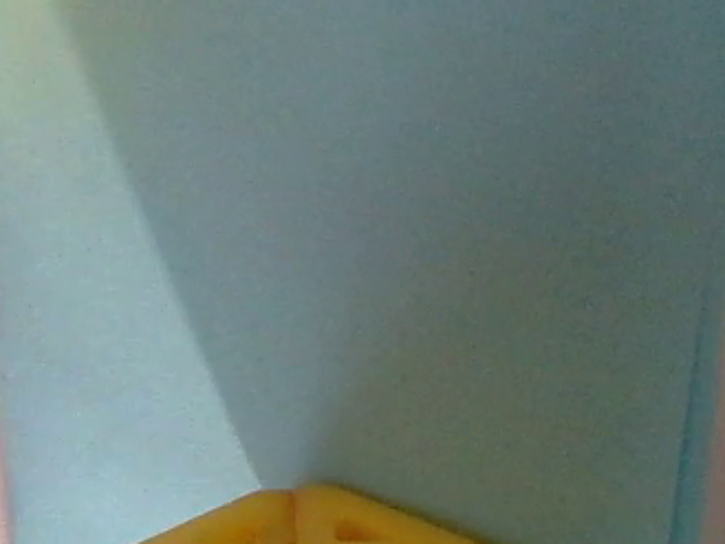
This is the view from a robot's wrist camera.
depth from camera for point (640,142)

2.5 inches.

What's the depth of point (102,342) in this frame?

It's roughly 4.5 inches from the lens.

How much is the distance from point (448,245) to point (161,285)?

Straight line: 1.6 inches.

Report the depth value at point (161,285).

I'd estimate 4.1 inches.

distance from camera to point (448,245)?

Maybe 3.0 inches.

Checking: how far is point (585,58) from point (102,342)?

roughly 3.0 inches

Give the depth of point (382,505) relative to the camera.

It's 3.5 inches away.

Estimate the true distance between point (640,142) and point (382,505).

Somewhere around 1.8 inches.

